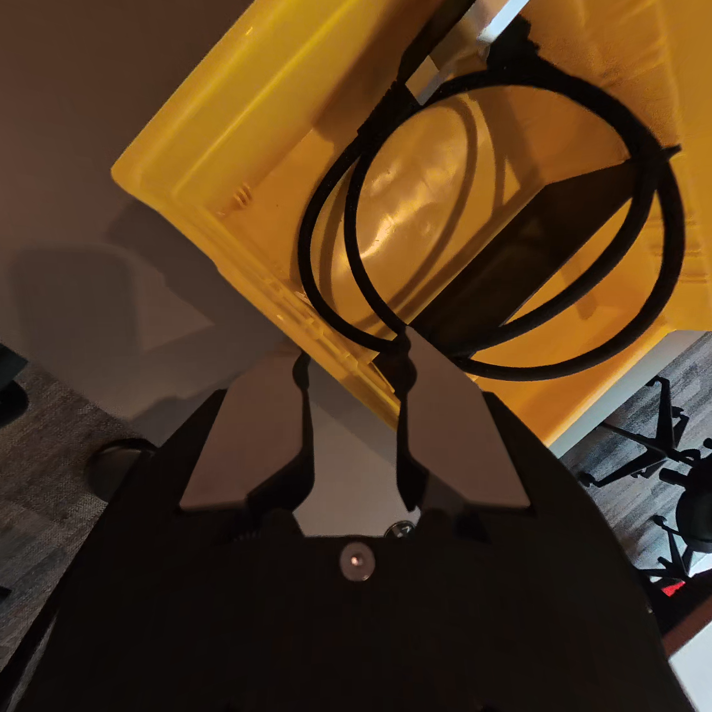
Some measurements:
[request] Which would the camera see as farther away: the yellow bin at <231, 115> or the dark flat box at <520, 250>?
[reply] the dark flat box
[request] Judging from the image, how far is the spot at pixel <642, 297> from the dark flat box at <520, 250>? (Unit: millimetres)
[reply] roughly 139 mm
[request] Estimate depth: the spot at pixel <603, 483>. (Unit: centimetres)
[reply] roughly 160 cm
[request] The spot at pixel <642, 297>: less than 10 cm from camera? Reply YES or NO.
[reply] NO
